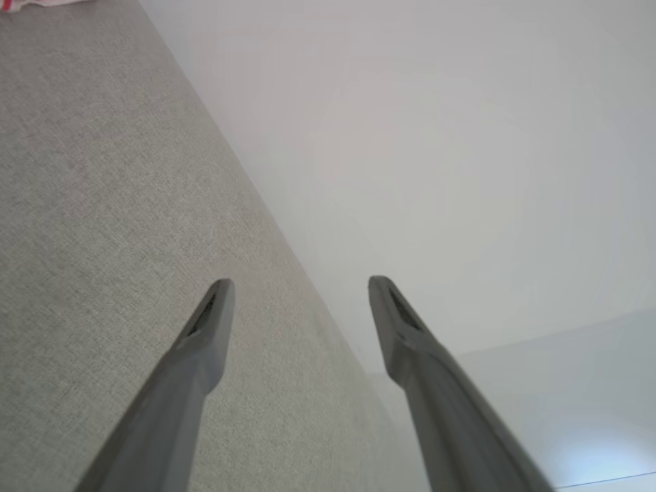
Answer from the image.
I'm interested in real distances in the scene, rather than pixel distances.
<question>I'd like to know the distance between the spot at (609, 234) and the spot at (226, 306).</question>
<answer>about 0.795 metres</answer>
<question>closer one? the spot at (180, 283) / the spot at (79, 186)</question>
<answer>the spot at (79, 186)</answer>
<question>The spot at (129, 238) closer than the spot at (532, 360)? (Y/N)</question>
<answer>Y</answer>
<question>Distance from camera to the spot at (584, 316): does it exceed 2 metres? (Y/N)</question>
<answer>N</answer>
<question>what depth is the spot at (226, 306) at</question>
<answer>about 0.094 metres</answer>
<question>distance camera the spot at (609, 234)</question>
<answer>about 0.657 metres</answer>
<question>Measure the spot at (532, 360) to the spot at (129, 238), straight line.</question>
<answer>about 0.945 metres</answer>
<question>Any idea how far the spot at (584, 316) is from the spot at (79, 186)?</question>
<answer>about 0.942 metres</answer>
